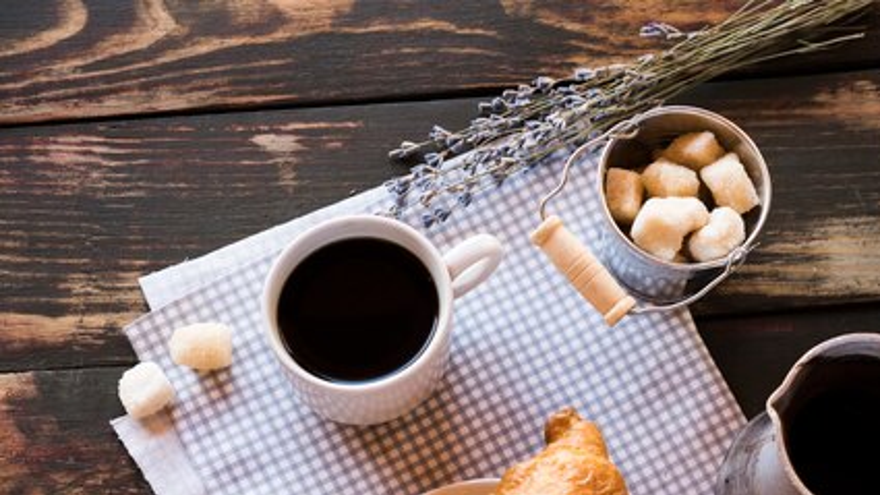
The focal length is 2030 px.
distance camera the white coffee cup
Give it in millimeters. Tell me briefly.

Maybe 781 millimeters.

distance camera the metal bucket
Give it in millimeters. Tell me briefly.

Maybe 823 millimeters.

distance camera the spot at pixel (5, 293)
Give it in millimeters. Tell me briefly.

Maybe 840 millimeters.

distance camera the spot at pixel (148, 464)
Give it in millimeters. Tell me briefly.

Maybe 826 millimeters.

distance camera the spot at pixel (417, 9)
Give it in millimeters. Tell me briefly.

Maybe 863 millimeters.

